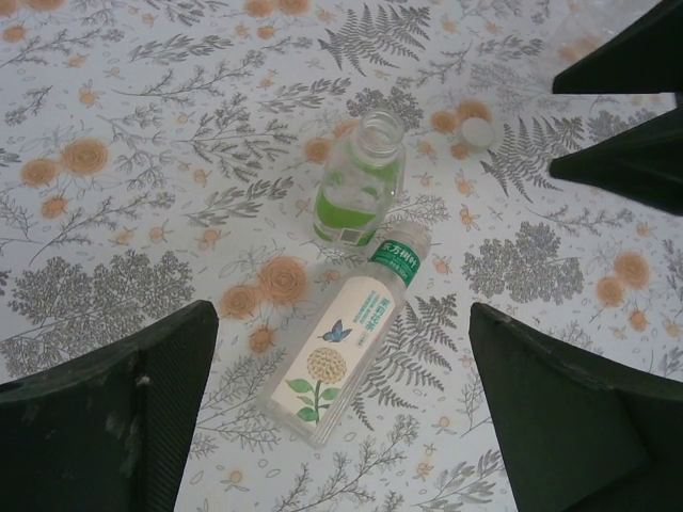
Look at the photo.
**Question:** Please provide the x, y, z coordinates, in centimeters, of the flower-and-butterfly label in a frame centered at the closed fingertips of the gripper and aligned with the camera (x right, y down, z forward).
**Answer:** (-0.9, 6.1, 15.0)

